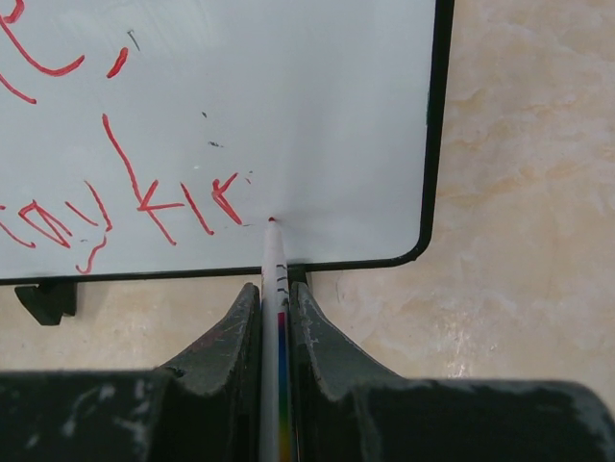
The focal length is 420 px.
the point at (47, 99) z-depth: 16.5 centimetres
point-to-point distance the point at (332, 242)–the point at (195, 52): 11.3 centimetres
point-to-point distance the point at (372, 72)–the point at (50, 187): 15.9 centimetres
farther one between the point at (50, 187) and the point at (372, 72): the point at (50, 187)
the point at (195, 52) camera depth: 15.2 centimetres
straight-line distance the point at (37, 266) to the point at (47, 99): 11.4 centimetres
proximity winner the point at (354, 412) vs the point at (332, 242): the point at (354, 412)
